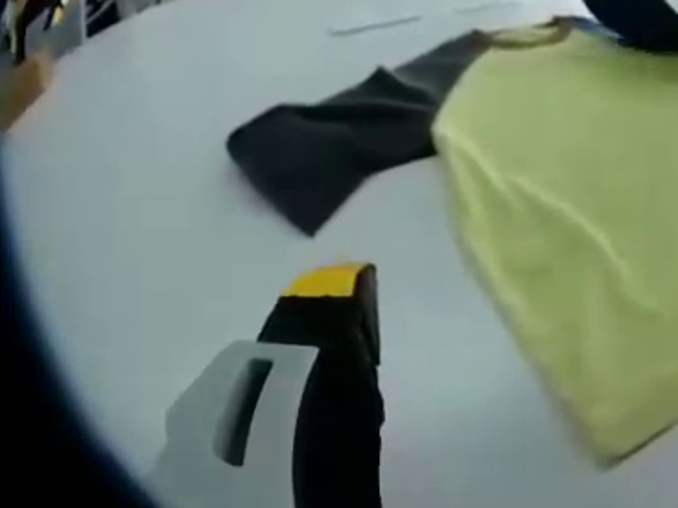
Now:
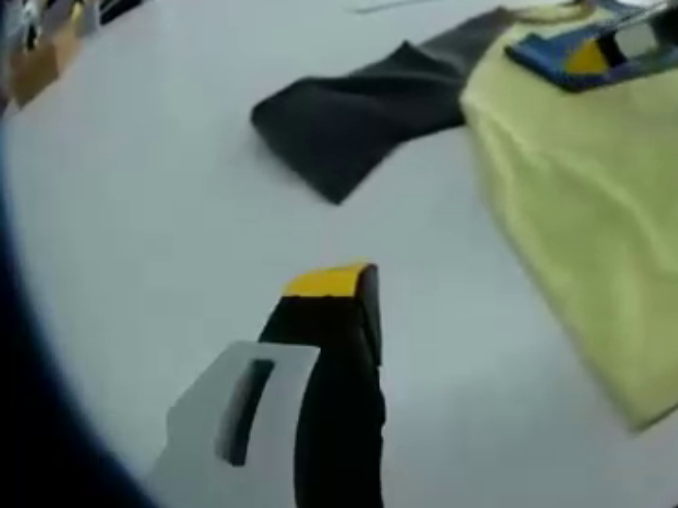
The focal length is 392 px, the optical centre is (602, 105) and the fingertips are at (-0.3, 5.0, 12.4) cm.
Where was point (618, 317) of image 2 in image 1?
[587, 353]
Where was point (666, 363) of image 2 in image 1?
[635, 399]
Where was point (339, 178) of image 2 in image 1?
[312, 209]
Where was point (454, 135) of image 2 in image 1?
[425, 165]
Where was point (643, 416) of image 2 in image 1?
[613, 452]
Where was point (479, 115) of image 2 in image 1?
[450, 144]
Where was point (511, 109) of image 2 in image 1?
[482, 138]
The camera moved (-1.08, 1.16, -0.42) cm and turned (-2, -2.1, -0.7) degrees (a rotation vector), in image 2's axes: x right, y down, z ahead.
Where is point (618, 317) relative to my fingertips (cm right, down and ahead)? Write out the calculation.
Same point in image 1: (587, 353)
Lens distortion: too large to triangulate
Estimated depth ≈ 17.4 cm
Right of the camera ≈ 0.8 cm
Down from the camera ≈ 10.5 cm
Offset = (right, down, depth) - fingertips = (0.8, 10.5, 17.4) - (-0.3, 5.0, 12.4) = (1.1, 5.5, 5.0) cm
Would the fingertips close on that exact spot? no
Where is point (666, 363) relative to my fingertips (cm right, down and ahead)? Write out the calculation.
Same point in image 1: (635, 399)
Lens distortion: too large to triangulate
Estimated depth ≈ 15.4 cm
Right of the camera ≈ 3.0 cm
Down from the camera ≈ 12.2 cm
Offset = (right, down, depth) - fingertips = (3.0, 12.2, 15.4) - (-0.3, 5.0, 12.4) = (3.3, 7.2, 3.0) cm
Would the fingertips close on that exact spot? no
